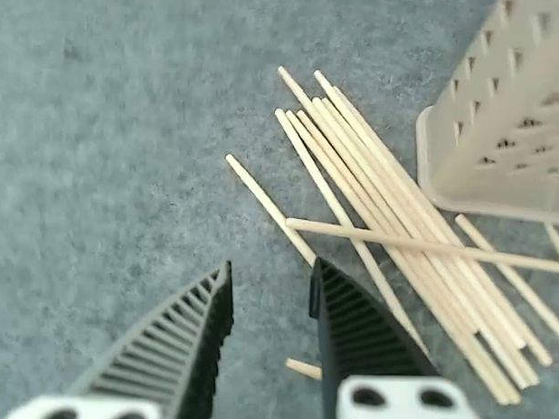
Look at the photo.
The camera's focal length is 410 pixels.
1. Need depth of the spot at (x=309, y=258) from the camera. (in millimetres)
Its depth is about 214 millimetres.
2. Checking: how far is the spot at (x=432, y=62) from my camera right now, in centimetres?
About 27.0 centimetres.
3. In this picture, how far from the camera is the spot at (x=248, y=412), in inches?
Roughly 7.5 inches.
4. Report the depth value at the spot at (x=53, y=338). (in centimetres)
Looks like 19.6 centimetres.
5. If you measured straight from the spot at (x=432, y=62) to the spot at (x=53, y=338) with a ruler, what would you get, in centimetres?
Looks like 27.3 centimetres.
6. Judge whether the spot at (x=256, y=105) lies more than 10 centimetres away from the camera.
Yes
